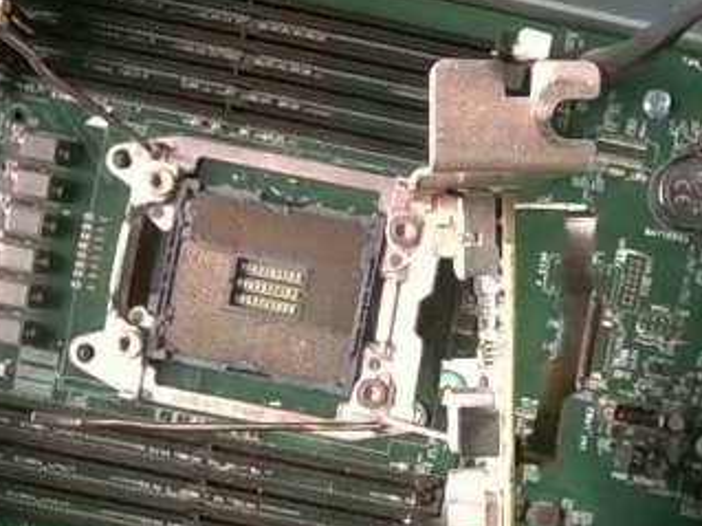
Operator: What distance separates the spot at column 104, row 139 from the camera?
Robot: 0.256 metres
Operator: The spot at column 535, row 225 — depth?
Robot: 0.249 metres
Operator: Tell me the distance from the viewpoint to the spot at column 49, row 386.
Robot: 0.252 metres
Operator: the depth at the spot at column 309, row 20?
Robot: 0.254 metres
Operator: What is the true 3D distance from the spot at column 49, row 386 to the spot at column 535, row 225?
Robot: 0.147 metres
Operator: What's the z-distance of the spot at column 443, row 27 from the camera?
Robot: 0.251 metres
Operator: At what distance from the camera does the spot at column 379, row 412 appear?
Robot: 0.240 metres
